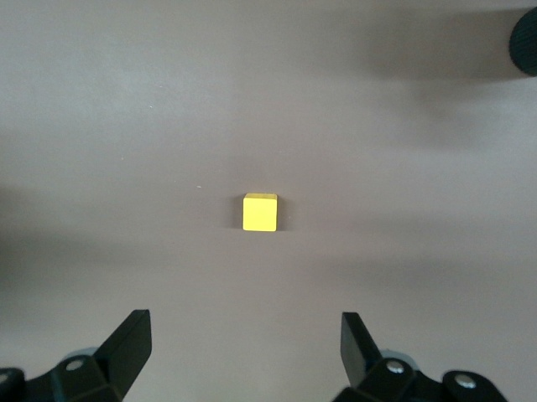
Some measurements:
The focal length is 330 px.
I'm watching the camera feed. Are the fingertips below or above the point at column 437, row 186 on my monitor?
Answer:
Below.
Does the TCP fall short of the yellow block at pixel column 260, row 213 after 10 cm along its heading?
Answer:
Yes.
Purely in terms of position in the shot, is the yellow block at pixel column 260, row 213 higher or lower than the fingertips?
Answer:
Higher.
